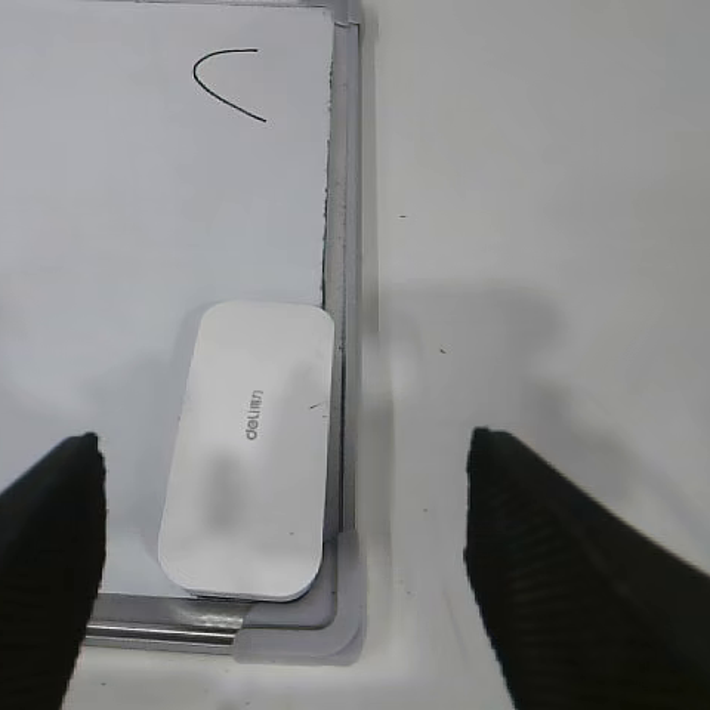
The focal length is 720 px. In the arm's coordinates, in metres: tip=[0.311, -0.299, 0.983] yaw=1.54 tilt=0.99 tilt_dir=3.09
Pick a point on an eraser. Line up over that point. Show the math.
Eraser: at (250, 448)
Going straight down, the gripper lands at: (269, 651)
Offset right in the picture ≈ -0.007 m
Offset up in the picture ≈ 0.072 m
Picture right, in the arm's axes = (cos(yaw), sin(yaw)) = (cos(1.54), sin(1.54)) = (0.031, 1.000)
Picture up, in the arm's axes = (-sin(yaw), cos(yaw)) = (-1.000, 0.031)
Move = offset right × picture right + offset up × picture up = -0.007 × (0.031, 1.000) + 0.072 × (-1.000, 0.031) = (-0.072, -0.005) m
Goal = tip + move = (0.311, -0.299) + (-0.072, -0.005) = (0.239, -0.304) m
Distance to move = √((-0.072)² + (-0.005)²) = 0.072 m
Lined up before moving (within 0.02 m)? 0.072 ≥ 0.02, so no
